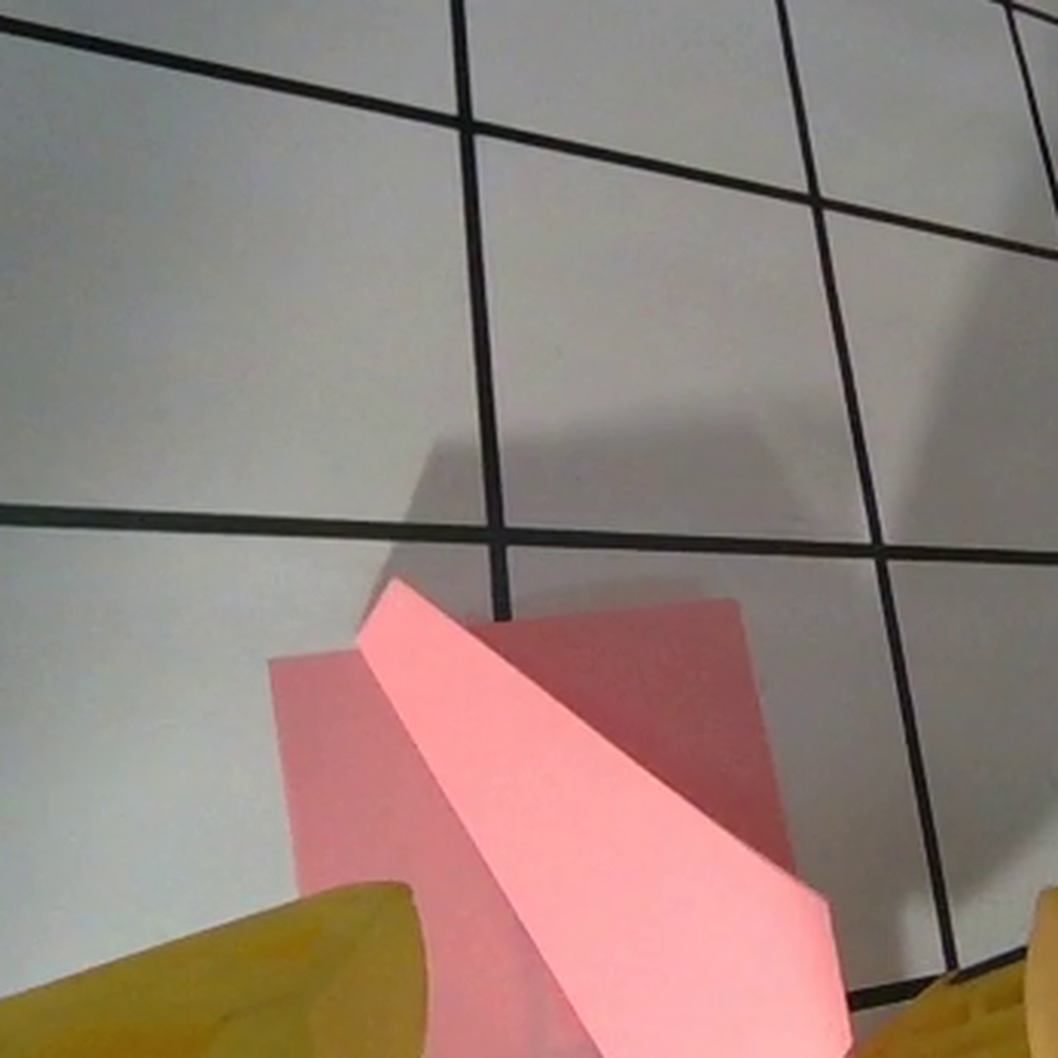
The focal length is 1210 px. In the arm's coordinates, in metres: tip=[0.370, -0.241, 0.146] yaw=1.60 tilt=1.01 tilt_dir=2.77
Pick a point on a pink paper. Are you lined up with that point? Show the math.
Pink paper: at (632, 1047)
Going straight down, the gripper lands at: (289, 1002)
Gap right in the image: about 0.061 m
Gap up in the image: about -0.006 m
Image right, in the arm's axes = (cos(yaw), sin(yaw)) = (cos(1.60), sin(1.60)) = (-0.029, 1.000)
Image up, in the arm's axes = (-sin(yaw), cos(yaw)) = (-1.000, -0.029)
Move = gap right * image right + gap up * image up = 0.061 * (-0.029, 1.000) + (-0.006) * (-1.000, -0.029) = (0.004, 0.061) m
New position = tip + move = (0.370, -0.241) + (0.004, 0.061) = (0.374, -0.180) m
Distance to move = sqrt(0.004^2 + 0.061^2) = 0.061 m
Lined up (within 0.02 m)? 0.061 >= 0.02, so no
